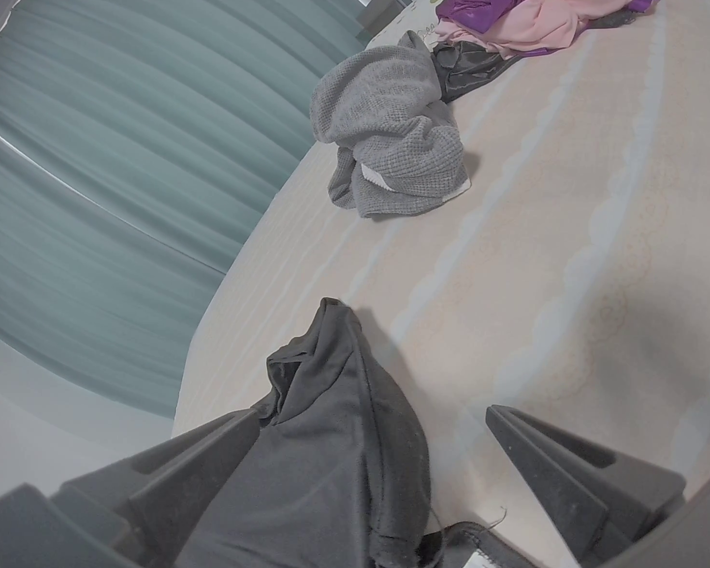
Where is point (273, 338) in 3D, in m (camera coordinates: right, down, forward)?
(-0.106, 0.070, 0.314)

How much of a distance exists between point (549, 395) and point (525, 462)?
1.47 inches

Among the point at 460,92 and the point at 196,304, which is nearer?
the point at 460,92

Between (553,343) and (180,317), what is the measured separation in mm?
1828

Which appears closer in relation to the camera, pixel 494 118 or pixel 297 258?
pixel 494 118

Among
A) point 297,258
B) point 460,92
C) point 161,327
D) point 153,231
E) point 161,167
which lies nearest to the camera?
point 460,92

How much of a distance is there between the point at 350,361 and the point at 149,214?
59.57 inches

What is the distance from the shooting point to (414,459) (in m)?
0.102

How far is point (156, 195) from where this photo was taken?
1077 millimetres

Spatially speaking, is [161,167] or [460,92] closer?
[460,92]

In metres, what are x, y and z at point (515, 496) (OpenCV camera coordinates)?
(0.064, 0.086, 0.070)

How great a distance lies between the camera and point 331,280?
264mm

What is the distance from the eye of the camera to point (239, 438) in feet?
0.254

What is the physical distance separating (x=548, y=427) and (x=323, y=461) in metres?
0.147

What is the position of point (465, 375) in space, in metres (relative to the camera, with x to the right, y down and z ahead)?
(0.055, 0.046, 0.114)

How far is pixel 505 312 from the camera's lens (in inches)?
4.44

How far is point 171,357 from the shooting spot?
1.551 metres

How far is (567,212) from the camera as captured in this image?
0.105m

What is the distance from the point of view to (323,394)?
17.1 centimetres

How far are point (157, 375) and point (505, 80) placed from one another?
2380 mm

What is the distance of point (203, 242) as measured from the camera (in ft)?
4.211

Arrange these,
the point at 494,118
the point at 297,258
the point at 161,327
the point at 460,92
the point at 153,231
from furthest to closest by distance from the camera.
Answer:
the point at 161,327 → the point at 153,231 → the point at 297,258 → the point at 460,92 → the point at 494,118

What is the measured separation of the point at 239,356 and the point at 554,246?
440mm
